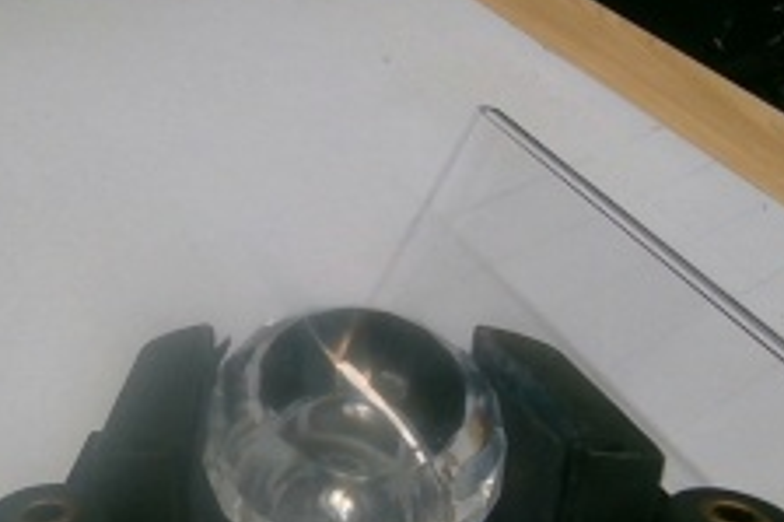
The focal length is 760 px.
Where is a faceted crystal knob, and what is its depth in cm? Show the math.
Location: (358, 513)
Endpoints: (214, 493), (496, 399)
Size in the image = √((496 - 214)² + (493 - 399)²) = 297 px
Actual size ≈ 3.4 cm
Depth = focal length × actual size / size in the image = 760 × 3.4 / 297 = 8.7 cm
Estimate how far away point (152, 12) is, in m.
0.402
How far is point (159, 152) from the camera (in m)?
0.330
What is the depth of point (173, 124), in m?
0.343
